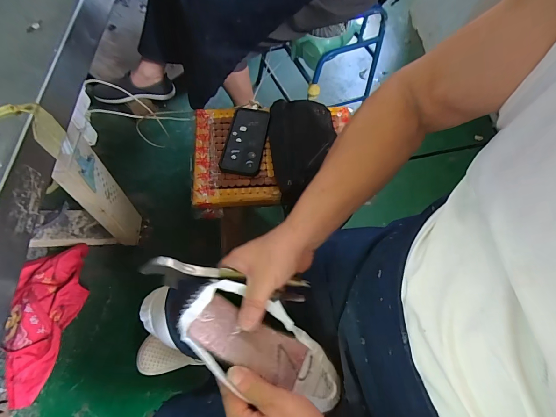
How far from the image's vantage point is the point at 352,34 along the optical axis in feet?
3.731

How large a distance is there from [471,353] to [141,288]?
967mm

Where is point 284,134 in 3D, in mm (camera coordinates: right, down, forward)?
(13, -137, 571)

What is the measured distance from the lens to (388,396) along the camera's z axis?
0.939 ft

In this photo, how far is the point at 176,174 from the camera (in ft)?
4.068

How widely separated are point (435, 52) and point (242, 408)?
1.327 feet

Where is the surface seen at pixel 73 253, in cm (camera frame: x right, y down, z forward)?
(-62.0, 13.5, 93.4)

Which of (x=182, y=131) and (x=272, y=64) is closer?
(x=182, y=131)

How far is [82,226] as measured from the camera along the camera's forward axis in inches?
36.76

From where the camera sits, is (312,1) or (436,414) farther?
(312,1)

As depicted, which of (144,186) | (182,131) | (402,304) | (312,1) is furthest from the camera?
(182,131)

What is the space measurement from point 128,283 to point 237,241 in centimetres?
44.8

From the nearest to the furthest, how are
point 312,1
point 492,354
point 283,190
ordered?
point 492,354 < point 283,190 < point 312,1

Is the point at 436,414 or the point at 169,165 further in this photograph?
the point at 169,165

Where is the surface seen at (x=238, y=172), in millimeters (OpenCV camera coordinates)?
(-77, -71, 608)

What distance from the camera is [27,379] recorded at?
2.675 ft

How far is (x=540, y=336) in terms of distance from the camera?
0.629 feet

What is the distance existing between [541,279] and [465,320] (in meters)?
0.057

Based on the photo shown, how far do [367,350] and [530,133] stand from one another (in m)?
0.243

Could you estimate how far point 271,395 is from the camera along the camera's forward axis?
0.284m

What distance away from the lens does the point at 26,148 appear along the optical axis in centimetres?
33.0

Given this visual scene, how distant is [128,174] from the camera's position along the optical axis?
44.50 inches

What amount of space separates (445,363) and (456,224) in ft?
0.371
